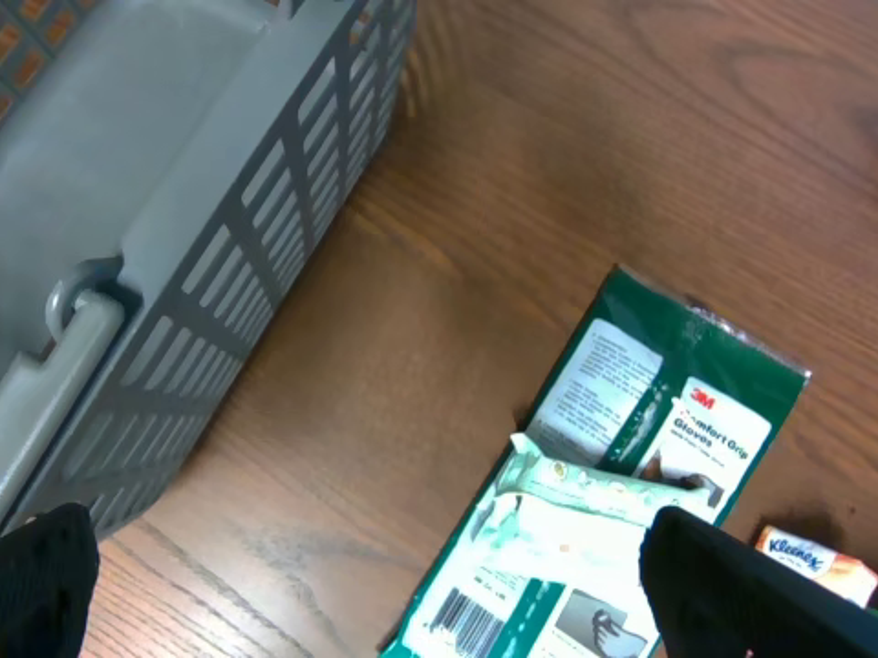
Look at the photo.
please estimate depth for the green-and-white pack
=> 37.9 centimeters.
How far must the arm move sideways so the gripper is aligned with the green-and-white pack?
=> 19.7 centimeters right.
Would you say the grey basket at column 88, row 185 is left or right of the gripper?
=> Left.
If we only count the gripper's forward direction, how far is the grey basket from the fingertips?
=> 33.9 centimeters.
